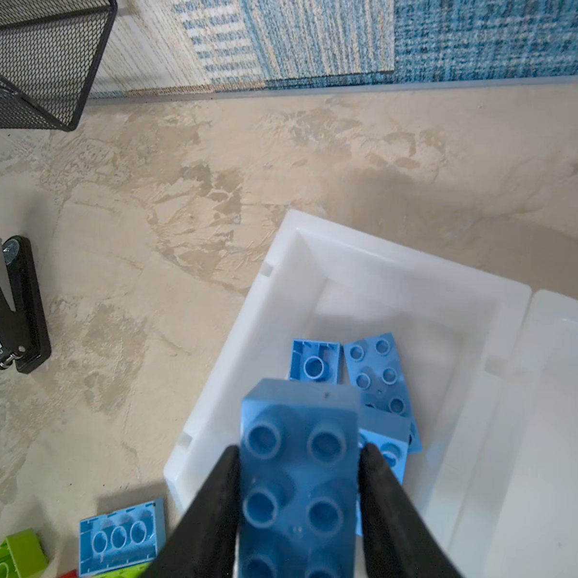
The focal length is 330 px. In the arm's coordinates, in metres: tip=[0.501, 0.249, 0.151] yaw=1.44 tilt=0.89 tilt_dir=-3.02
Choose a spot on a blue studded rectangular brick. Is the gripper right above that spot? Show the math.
Blue studded rectangular brick: pixel (300, 490)
Going straight down, the gripper lands at: (297, 471)
Offset right in the picture ≈ 0.004 m
Offset up in the picture ≈ -0.002 m
Picture right, in the arm's axes = (cos(yaw), sin(yaw)) = (cos(1.44), sin(1.44)) = (0.130, 0.991)
Picture up, in the arm's axes = (-sin(yaw), cos(yaw)) = (-0.991, 0.130)
Move = offset right × picture right + offset up × picture up = 0.004 × (0.130, 0.991) + (-0.002) × (-0.991, 0.130) = (0.003, 0.004) m
Goal = tip + move = (0.501, 0.249) + (0.003, 0.004) = (0.504, 0.253) m
Length of the move = √(0.003² + 0.004²) = 0.005 m
Lined up (within 0.02 m)? 0.005 < 0.02, so yes
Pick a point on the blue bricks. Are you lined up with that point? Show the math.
Blue bricks: pixel (382, 374)
Going straight down, the gripper lands at: (297, 471)
Offset right in the picture ≈ 0.022 m
Offset up in the picture ≈ 0.036 m
Picture right, in the arm's axes = (cos(yaw), sin(yaw)) = (cos(1.44), sin(1.44)) = (0.130, 0.991)
Picture up, in the arm's axes = (-sin(yaw), cos(yaw)) = (-0.991, 0.130)
Move = offset right × picture right + offset up × picture up = 0.022 × (0.130, 0.991) + 0.036 × (-0.991, 0.130) = (-0.033, 0.026) m
Goal = tip + move = (0.501, 0.249) + (-0.033, 0.026) = (0.468, 0.275) m
Length of the move = √((-0.033)² + 0.026²) = 0.042 m
Lined up (within 0.02 m)? 0.042 ≥ 0.02, so no
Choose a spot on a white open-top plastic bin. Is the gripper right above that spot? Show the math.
White open-top plastic bin: pixel (399, 258)
Going straight down, the gripper lands at: (297, 471)
Offset right in the picture ≈ 0.037 m
Offset up in the picture ≈ 0.079 m
Picture right, in the arm's axes = (cos(yaw), sin(yaw)) = (cos(1.44), sin(1.44)) = (0.130, 0.991)
Picture up, in the arm's axes = (-sin(yaw), cos(yaw)) = (-0.991, 0.130)
Move = offset right × picture right + offset up × picture up = 0.037 × (0.130, 0.991) + 0.079 × (-0.991, 0.130) = (-0.073, 0.047) m
Goal = tip + move = (0.501, 0.249) + (-0.073, 0.047) = (0.428, 0.296) m
Length of the move = √((-0.073)² + 0.047²) = 0.087 m
Lined up (within 0.02 m)? 0.087 ≥ 0.02, so no
